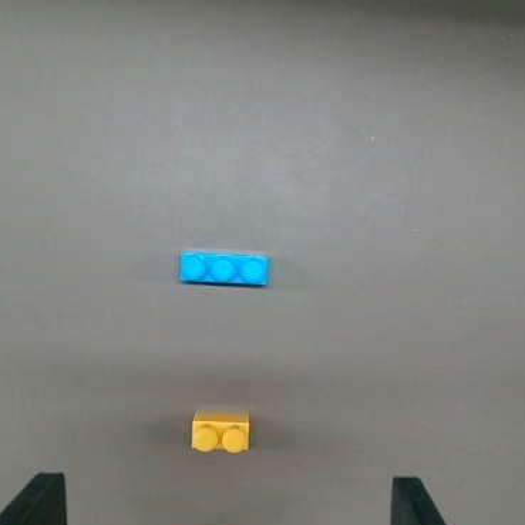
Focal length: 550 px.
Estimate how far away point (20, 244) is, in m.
0.63
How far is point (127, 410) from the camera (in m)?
0.64
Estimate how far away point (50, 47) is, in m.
0.62
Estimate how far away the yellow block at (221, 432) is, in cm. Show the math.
Real size ≈ 6.0 cm
Edges: (192, 431), (247, 433)
Size in the image = √((247 - 192)² + (433 - 431)²) = 55 px
Depth = focal length × real size / size in the image = 550 × 6.0 / 55 = 60.0 cm
